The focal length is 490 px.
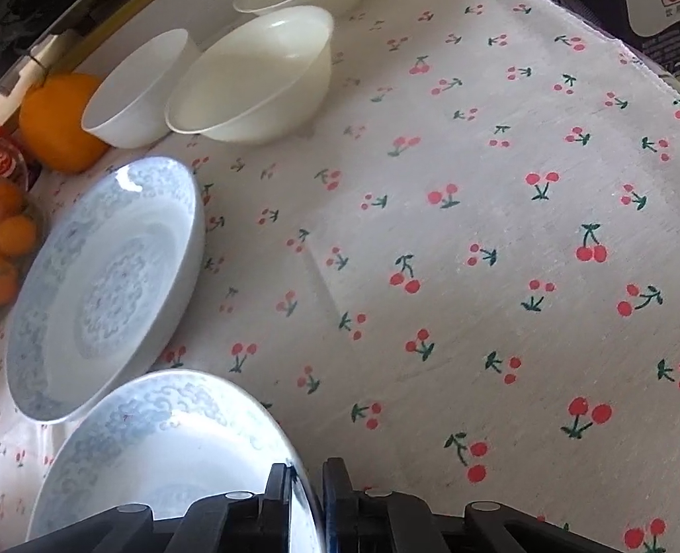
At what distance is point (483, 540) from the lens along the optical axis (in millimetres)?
73

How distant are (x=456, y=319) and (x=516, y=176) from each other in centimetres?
7.0

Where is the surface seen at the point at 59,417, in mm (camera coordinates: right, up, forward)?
(-145, -69, 219)

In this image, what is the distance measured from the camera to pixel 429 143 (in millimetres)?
230

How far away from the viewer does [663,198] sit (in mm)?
163

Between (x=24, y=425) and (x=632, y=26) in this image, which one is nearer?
(x=24, y=425)

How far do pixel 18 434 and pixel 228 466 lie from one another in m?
0.21

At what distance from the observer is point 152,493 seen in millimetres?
174

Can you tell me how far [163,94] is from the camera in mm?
316

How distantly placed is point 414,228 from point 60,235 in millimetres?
255

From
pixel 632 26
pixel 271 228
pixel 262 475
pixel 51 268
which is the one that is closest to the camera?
pixel 262 475

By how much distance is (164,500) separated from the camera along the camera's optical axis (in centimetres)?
17.1

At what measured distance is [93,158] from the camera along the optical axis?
39.4 cm

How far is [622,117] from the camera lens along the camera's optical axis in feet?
0.61

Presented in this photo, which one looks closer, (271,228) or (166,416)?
(166,416)

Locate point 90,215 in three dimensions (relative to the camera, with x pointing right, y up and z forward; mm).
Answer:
(-175, 48, 320)

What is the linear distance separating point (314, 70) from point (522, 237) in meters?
0.14

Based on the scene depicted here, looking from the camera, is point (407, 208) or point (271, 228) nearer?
point (407, 208)

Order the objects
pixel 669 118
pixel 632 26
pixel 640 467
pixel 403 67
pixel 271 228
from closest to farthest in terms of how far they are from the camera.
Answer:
pixel 640 467
pixel 669 118
pixel 271 228
pixel 403 67
pixel 632 26

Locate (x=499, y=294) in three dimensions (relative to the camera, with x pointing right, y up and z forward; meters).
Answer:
(0.059, -0.005, 0.178)

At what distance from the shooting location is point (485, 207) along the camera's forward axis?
0.654ft

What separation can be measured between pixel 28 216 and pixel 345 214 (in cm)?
30.4

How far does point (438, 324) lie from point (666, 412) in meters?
0.09
